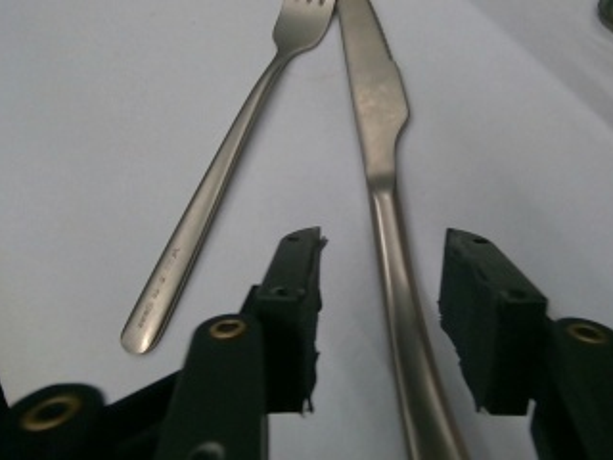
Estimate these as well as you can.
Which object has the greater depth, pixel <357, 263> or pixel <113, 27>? pixel <113, 27>
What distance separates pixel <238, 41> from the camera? 0.185 m
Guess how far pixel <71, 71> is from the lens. 0.198 m
